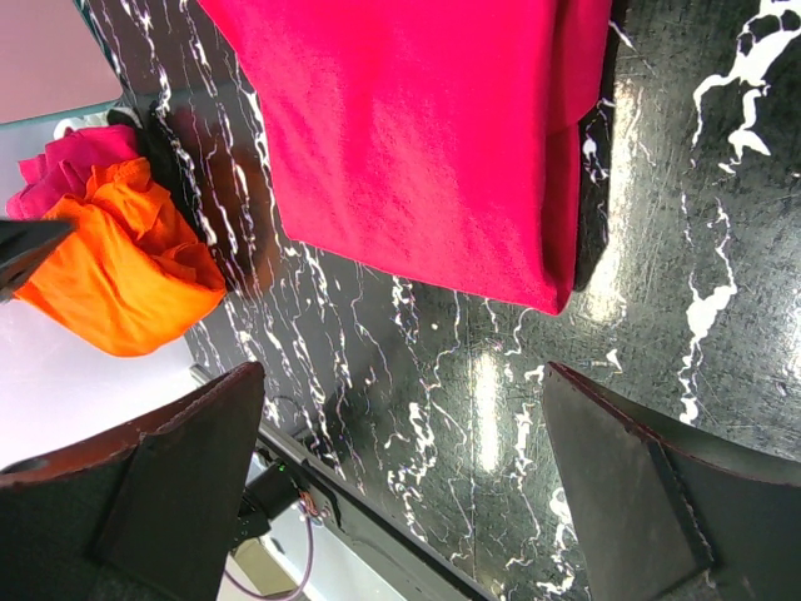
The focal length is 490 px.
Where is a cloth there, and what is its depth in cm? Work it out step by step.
Position in the image: (129, 282)
Opposite edges: (61, 200), (162, 344)
Size in pixels = √((162 − 61)² + (344 − 200)²) = 176 px
Actual size ≈ 18.8 cm
Depth = focal length × actual size ÷ size in pixels = 490 × 18.8 ÷ 176 = 52.3 cm
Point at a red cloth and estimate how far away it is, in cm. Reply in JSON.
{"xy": [421, 119], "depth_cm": 21.8}
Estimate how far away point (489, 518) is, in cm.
40.0
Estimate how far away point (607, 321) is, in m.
0.240
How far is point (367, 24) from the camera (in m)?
0.215
